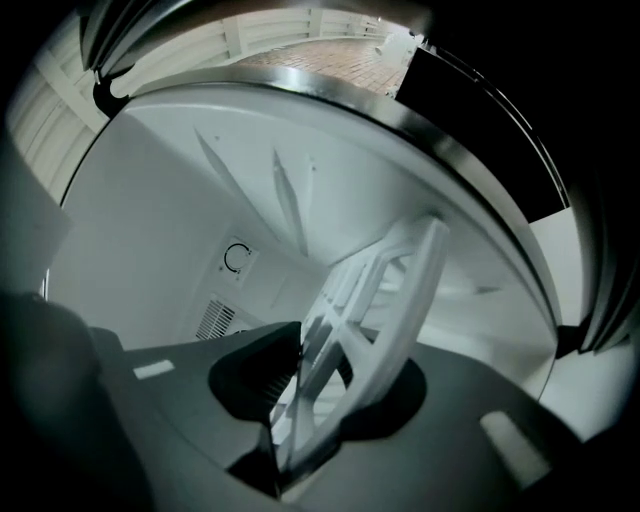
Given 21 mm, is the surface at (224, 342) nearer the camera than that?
No

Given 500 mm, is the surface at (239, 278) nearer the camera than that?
Yes

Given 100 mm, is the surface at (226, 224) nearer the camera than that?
No

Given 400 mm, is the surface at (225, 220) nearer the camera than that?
Yes

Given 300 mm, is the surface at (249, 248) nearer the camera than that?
Yes

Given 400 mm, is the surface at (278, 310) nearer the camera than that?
Yes

